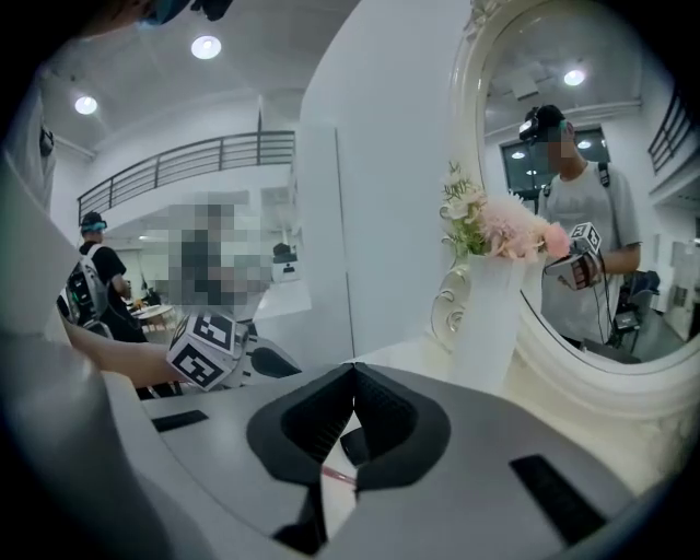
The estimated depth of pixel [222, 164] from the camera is 213 cm.
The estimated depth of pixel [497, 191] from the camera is 21 cm.
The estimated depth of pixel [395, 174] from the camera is 45 cm.
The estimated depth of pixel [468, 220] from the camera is 15 cm.
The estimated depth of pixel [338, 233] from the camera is 95 cm.
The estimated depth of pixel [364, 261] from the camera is 76 cm.
